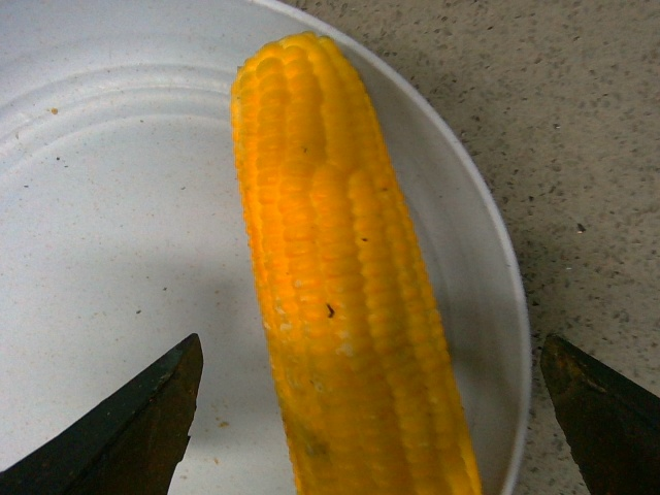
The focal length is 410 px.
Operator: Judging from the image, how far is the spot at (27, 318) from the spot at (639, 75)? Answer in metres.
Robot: About 0.234 m, straight-line.
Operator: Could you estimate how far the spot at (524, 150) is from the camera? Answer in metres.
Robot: Somewhere near 0.150 m.
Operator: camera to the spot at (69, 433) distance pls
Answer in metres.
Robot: I'd say 0.067 m.
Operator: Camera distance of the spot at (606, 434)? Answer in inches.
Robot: It's roughly 3.1 in from the lens.
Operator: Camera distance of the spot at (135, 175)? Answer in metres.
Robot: It's about 0.135 m away.
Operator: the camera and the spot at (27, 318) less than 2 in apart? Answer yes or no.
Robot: No
